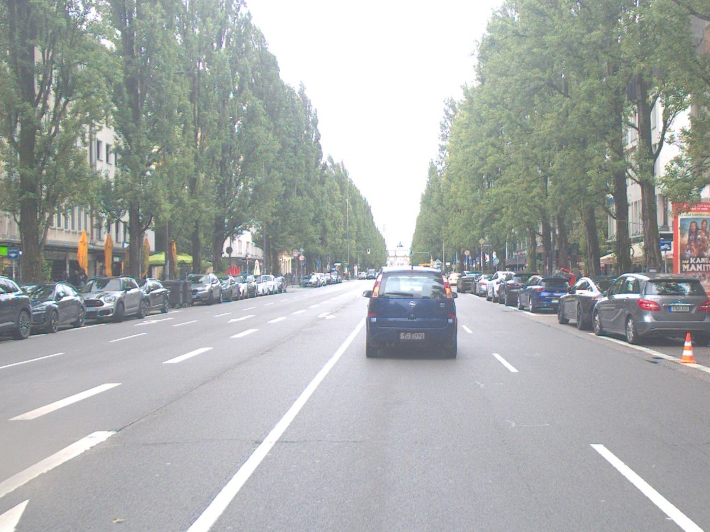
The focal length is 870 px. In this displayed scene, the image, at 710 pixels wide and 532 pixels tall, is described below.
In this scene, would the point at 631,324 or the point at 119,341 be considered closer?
the point at 631,324

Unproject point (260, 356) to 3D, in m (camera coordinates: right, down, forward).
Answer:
(-1.74, 1.59, 16.35)

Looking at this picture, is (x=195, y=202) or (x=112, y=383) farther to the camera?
(x=195, y=202)

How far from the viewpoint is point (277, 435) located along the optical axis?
8.30m

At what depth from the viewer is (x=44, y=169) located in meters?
39.0

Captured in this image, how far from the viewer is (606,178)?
1371 inches

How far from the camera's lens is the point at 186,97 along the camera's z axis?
62.1 meters

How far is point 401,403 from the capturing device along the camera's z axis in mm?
10301

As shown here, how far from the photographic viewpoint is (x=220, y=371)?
45.2 feet

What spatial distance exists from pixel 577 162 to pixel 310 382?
26.9 meters

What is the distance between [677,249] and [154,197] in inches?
1249

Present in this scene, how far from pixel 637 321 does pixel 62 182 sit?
1074 inches

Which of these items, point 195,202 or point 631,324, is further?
point 195,202

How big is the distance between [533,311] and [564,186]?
914cm

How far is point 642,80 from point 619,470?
31254mm

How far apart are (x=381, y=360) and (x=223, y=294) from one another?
37427mm

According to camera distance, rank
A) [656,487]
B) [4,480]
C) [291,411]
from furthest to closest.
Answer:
[291,411] → [4,480] → [656,487]

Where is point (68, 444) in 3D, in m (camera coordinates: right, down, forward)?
(-2.49, 1.50, 7.84)

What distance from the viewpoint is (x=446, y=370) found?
13.6 m

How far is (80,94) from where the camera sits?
3762cm

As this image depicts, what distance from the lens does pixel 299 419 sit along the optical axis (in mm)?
9267

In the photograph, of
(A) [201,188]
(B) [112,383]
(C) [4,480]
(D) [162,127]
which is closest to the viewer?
(C) [4,480]

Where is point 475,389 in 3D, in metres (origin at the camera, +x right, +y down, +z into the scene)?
(1.60, 1.56, 11.51)
